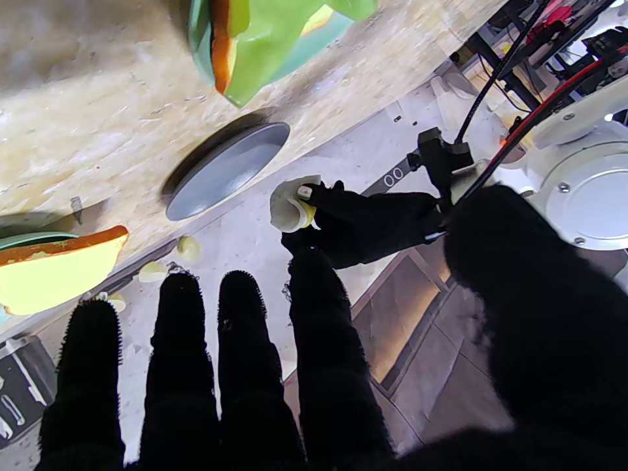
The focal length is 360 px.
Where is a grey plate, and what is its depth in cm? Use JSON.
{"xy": [239, 157], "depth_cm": 44.2}
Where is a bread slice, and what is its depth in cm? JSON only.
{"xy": [42, 273], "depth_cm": 29.8}
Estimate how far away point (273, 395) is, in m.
0.103
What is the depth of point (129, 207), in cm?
37.1
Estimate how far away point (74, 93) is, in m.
0.184
